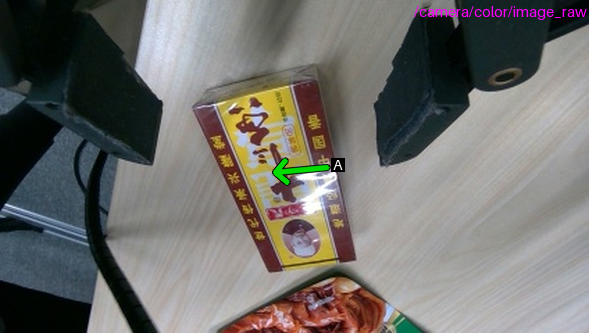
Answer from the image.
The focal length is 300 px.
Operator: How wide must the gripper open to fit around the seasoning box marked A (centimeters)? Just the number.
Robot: 5.7
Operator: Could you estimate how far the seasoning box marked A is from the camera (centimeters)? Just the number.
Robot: 15.4
